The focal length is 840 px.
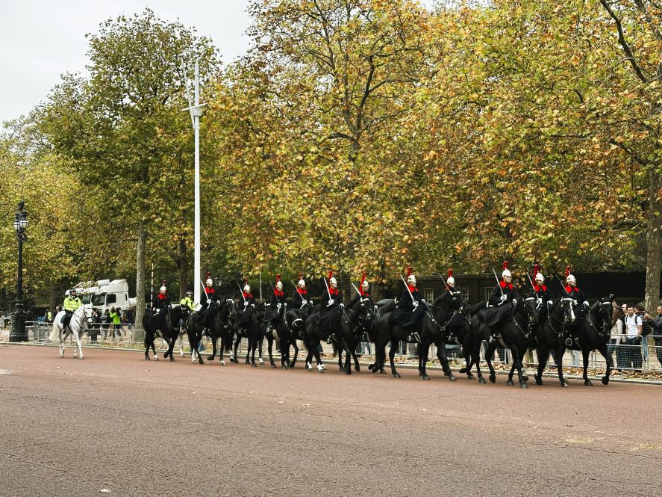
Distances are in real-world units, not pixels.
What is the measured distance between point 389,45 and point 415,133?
385cm

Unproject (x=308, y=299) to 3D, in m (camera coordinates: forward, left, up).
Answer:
(24.42, 0.65, -1.47)

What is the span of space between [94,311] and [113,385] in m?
40.2

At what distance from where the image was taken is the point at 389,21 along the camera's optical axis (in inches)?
1171

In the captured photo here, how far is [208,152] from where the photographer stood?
39781 mm

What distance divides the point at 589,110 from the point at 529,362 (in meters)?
7.32

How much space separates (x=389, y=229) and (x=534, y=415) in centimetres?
1594

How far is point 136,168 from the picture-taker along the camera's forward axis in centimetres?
3897

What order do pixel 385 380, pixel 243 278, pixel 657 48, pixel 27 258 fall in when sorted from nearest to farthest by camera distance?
pixel 385 380, pixel 657 48, pixel 243 278, pixel 27 258

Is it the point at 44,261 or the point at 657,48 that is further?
the point at 44,261

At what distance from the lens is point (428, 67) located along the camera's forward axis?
32.3m

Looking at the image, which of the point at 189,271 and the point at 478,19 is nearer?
the point at 478,19

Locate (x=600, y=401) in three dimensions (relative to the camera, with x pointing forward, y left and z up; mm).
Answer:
(14820, -4732, -2687)

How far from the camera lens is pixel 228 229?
43.1 meters

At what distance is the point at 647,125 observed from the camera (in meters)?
21.6

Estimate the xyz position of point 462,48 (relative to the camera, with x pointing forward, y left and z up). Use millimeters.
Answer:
(28500, -4437, 6756)

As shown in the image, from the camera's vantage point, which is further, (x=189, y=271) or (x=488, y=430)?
(x=189, y=271)

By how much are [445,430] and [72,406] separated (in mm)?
6167

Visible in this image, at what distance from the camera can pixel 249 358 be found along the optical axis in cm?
2736

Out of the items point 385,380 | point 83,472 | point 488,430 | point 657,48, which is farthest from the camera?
point 657,48

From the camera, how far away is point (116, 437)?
33.9 ft

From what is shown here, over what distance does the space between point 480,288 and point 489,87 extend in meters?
22.0

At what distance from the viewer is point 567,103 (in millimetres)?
24906
